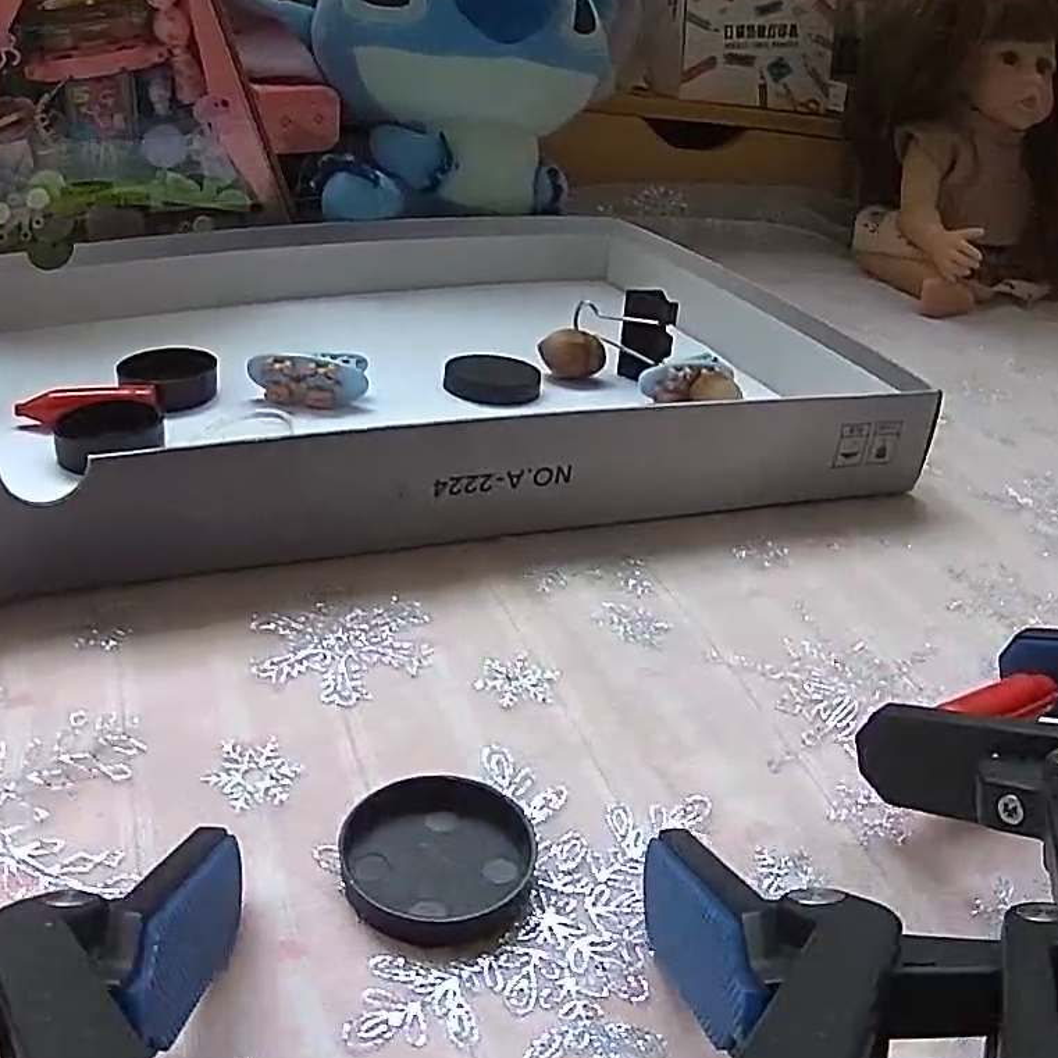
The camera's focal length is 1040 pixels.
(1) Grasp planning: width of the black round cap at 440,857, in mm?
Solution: 33 millimetres
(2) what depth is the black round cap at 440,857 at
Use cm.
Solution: 17.5 centimetres
